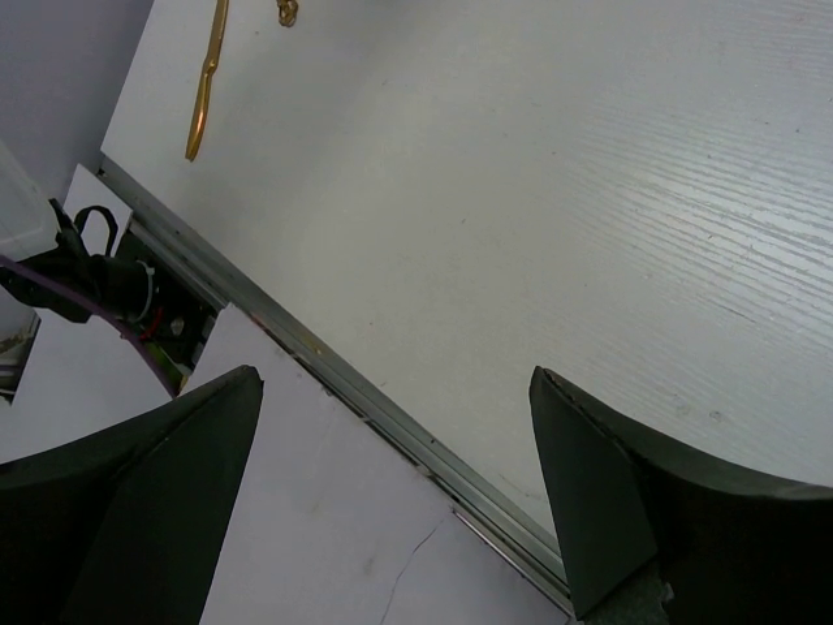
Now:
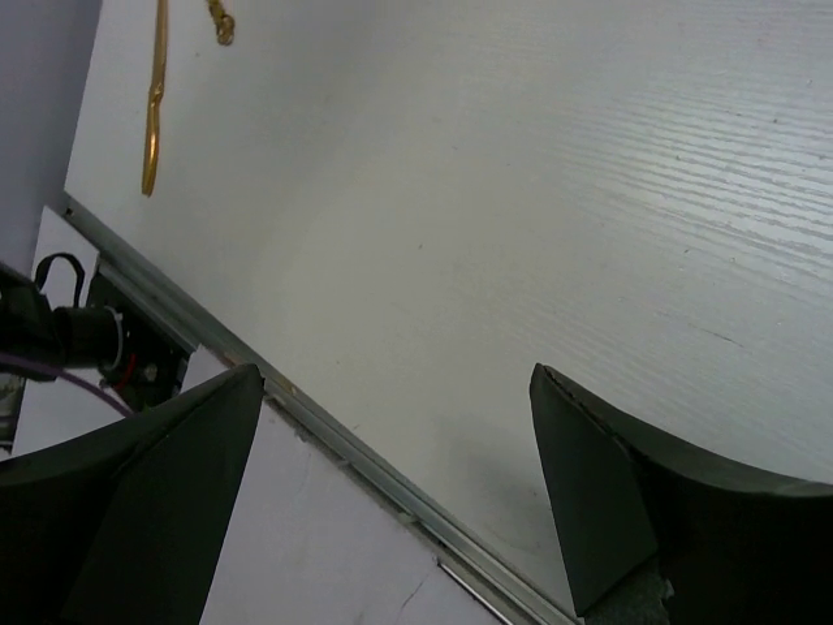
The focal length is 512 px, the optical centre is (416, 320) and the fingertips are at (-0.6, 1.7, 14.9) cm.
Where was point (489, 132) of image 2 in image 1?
[534, 122]
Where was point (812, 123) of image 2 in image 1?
[829, 134]
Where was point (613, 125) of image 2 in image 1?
[653, 124]
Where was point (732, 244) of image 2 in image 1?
[751, 233]
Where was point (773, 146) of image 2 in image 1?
[794, 151]
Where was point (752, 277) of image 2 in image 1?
[767, 262]
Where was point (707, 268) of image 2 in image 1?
[727, 253]
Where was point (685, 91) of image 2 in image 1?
[721, 100]
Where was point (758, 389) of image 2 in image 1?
[766, 361]
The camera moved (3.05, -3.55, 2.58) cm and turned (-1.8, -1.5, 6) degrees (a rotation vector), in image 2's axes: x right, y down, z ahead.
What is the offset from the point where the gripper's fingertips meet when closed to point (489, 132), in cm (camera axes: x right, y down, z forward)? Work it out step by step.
Same point in image 1: (534, 122)
Lens distortion: small
With the camera's turn undone = (534, 122) rotated by (1.8, 1.5, -6) degrees = (527, 90)
Shift in y = 90 − 132 = -42 px
Pixels from centre = 90 − 320 = -230 px
Depth = (focal length × move down − pixels from centre × move ahead) / shift = (512 × (-3.55) − (-230) × 2.58) / (-42) = (-1817.6 − (-593.4)) / (-42) = -1224.2 / (-42) = 29.1 cm
Right of the camera = (x − centre x) × depth / focal length = (489 − 416) × 29.1 / 512 = 4.1 cm
Down from the camera = (y − centre y) × depth / focal length = (132 − 320) × 29.1 / 512 = -10.7 cm
Offset = (right, down, depth) − fingertips = (4.1, -10.7, 29.1) − (-0.6, 1.7, 14.9) = (4.7, -12.4, 14.2) cm
Between the fingers? no
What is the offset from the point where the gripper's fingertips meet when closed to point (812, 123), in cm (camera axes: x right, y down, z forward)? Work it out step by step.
Same point in image 1: (829, 134)
Lens distortion: small
With the camera's turn undone = (829, 134) rotated by (1.8, 1.5, -6) degrees = (834, 67)
Shift in y = 67 − 123 = -56 px
Pixels from centre = 67 − 320 = -253 px
Depth = (focal length × move down − pixels from centre × move ahead) / shift = (512 × (-3.55) − (-253) × 2.58) / (-56) = (-1817.6 − (-652.74)) / (-56) = -1164.86 / (-56) = 20.8 cm
Right of the camera ≈ 16.3 cm
Down from the camera ≈ -8.2 cm
Offset = (right, down, depth) − fingertips = (16.3, -8.2, 20.8) − (-0.6, 1.7, 14.9) = (16.9, -9.9, 5.9) cm
Between the fingers? no
